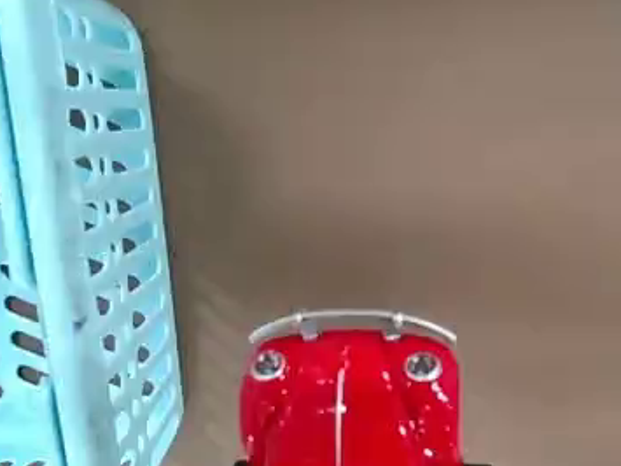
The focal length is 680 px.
Between the basket wall at column 18, row 72 and the point at column 347, row 172, the nearer to the camera turns out to be the basket wall at column 18, row 72.
Looking through the camera, the point at column 198, row 197 is about 402 mm away.
The z-distance from the camera to the car at column 350, row 452 is 125 mm.
In camera coordinates, the point at column 373, row 77 has a depth of 375 mm.
Taking depth into account, the basket wall at column 18, row 72 and the car at column 350, row 452 are 155 mm apart.
Relative to the camera, the point at column 13, row 412 is deeper than the point at column 153, row 261 by 58 mm.
